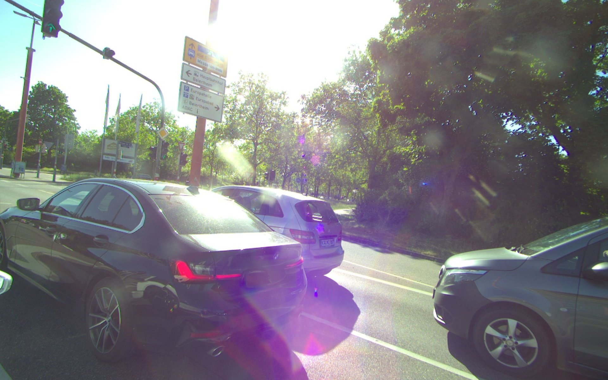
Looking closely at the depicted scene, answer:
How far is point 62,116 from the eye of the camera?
5358cm

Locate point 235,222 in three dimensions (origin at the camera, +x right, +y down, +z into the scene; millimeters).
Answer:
(-692, 233, 3111)

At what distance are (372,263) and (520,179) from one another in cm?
1066

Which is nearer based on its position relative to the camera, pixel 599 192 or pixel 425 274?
pixel 425 274

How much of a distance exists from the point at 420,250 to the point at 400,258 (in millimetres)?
1545

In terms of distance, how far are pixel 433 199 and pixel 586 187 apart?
23.0 feet

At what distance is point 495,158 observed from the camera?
15.2m

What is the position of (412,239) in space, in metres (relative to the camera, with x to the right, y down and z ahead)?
(4.67, 1.74, 13.67)

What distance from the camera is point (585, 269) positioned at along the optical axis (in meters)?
3.02

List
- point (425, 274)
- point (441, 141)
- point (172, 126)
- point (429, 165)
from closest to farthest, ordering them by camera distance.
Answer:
point (425, 274) → point (441, 141) → point (429, 165) → point (172, 126)

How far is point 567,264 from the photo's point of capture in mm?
3107

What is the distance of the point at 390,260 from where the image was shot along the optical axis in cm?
967

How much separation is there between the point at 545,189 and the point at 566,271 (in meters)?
13.8

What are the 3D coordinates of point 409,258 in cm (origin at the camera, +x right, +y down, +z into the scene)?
(358, 197, 1072)

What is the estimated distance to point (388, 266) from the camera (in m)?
8.51

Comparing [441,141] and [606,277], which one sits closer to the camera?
[606,277]

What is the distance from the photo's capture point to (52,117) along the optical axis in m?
56.7

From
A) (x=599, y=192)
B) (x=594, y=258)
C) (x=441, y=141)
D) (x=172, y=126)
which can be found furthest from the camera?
(x=172, y=126)

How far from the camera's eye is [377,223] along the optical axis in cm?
1656

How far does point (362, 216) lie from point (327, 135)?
12410mm

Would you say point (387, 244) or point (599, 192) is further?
point (599, 192)

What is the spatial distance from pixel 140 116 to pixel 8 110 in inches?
1542

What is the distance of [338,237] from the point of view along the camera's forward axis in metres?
5.83
